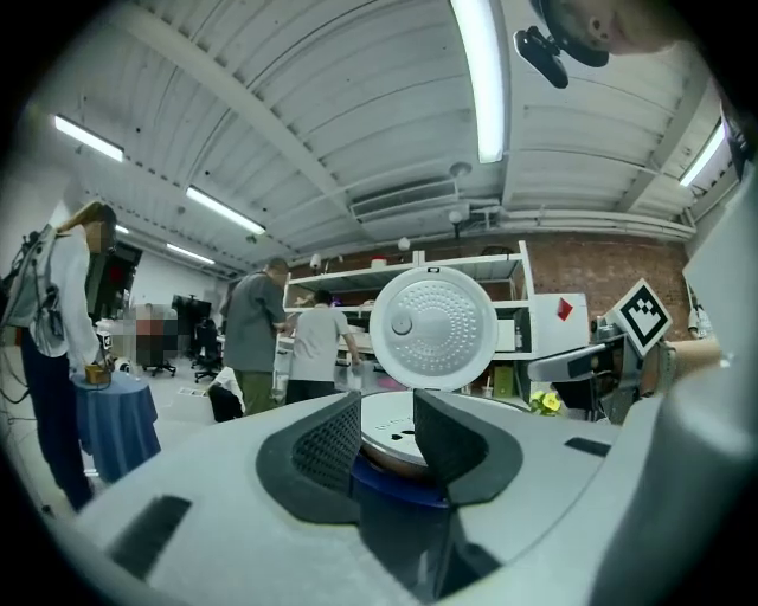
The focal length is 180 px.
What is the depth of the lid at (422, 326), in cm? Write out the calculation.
Real size ≈ 26.7 cm
Edges: (369, 324), (498, 331)
Size in the image = √((498 - 369)² + (331 - 324)²) = 129 px
Distance = focal length · real size / size in the image = 180 · 26.7 / 129 = 37.3 cm
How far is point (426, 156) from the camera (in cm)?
147.8
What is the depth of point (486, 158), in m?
1.057
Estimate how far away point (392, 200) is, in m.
1.871
